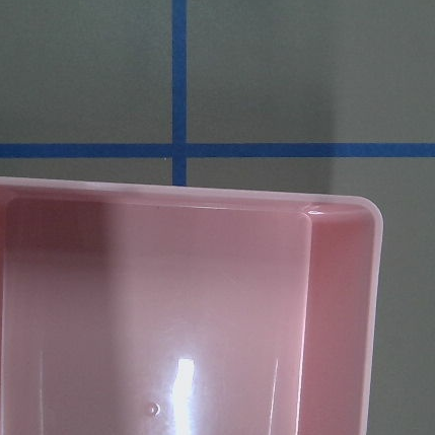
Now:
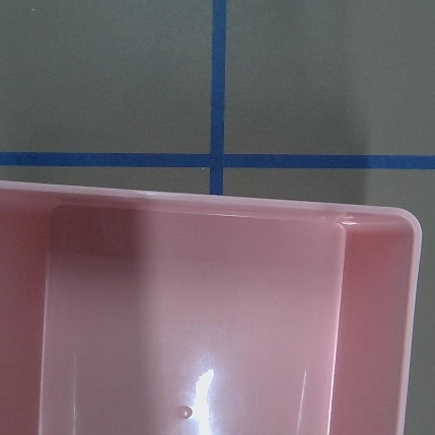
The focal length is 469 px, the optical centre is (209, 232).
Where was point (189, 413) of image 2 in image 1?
[155, 410]
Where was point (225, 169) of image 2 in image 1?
[188, 159]
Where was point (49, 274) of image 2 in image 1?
[6, 270]
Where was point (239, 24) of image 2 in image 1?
[200, 9]
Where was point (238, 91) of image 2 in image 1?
[200, 78]
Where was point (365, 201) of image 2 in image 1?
[331, 190]
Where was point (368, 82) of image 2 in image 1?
[333, 68]
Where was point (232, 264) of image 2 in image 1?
[197, 256]
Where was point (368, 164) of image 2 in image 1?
[334, 153]
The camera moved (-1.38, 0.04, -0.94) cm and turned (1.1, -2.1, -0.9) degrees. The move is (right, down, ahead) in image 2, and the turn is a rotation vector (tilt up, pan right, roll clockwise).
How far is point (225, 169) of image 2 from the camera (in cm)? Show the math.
In image 1: (188, 159)
Lens distortion: small
Without the rotation = (188, 159) rotated by (-1.1, 2.1, 0.9) degrees = (206, 168)
Disparity in x = 206 - 225 = -19 px
Pixels from centre = 206 - 209 = -3 px
Depth = (focal length × move right - pixels from centre × move ahead) / disparity = (469 × (-1.38) - (-3) × (-0.94)) / (-19) = (-647.22 - 2.82) / (-19) = -650.04 / (-19) = 34.2 cm
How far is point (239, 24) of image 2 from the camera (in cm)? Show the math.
In image 1: (200, 9)
Lens distortion: small
Without the rotation = (200, 9) rotated by (-1.1, 2.1, 0.9) degrees = (221, 20)
Disparity in x = 221 - 239 = -18 px
Pixels from centre = 221 - 209 = 12 px
Depth = (focal length × move right - pixels from centre × move ahead) / disparity = (469 × (-1.38) - 12 × (-0.94)) / (-18) = (-647.22 - (-11.28)) / (-18) = -635.94 / (-18) = 35.3 cm
